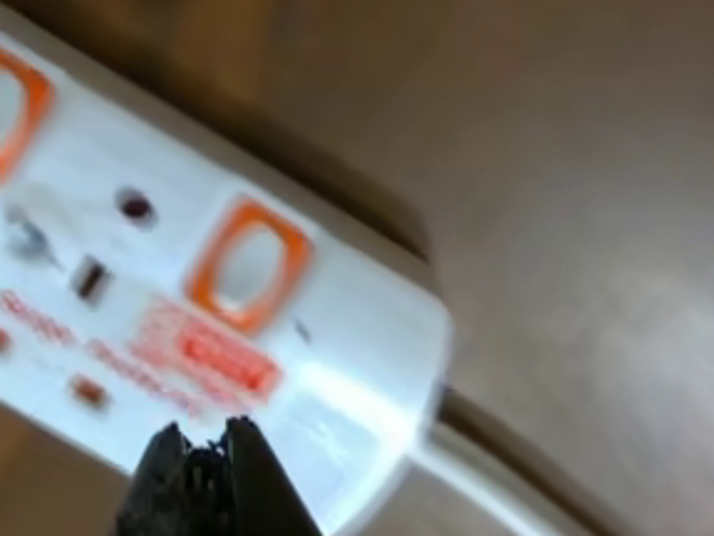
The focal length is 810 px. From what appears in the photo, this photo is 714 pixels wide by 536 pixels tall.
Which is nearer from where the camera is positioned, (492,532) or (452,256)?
(452,256)

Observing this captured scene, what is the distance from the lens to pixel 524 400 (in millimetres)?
191

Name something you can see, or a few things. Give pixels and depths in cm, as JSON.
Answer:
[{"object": "socket", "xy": [16, 204], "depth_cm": 13.9}]

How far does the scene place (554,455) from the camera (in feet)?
0.648

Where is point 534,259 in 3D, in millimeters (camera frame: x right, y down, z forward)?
(35, -2, 177)

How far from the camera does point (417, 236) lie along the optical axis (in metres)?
0.173

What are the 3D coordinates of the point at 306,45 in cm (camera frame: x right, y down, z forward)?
(-1.0, -4.3, 15.5)

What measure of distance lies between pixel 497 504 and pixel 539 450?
16 mm

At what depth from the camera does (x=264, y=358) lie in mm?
156

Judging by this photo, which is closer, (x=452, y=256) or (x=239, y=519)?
(x=239, y=519)

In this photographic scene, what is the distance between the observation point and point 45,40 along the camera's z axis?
5.59 inches

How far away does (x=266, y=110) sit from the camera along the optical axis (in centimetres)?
16.0

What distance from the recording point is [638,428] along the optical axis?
0.640ft

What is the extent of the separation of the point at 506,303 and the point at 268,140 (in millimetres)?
61

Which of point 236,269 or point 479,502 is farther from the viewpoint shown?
point 479,502

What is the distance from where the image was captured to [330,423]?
0.536ft

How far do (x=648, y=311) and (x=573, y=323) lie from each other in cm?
1.4
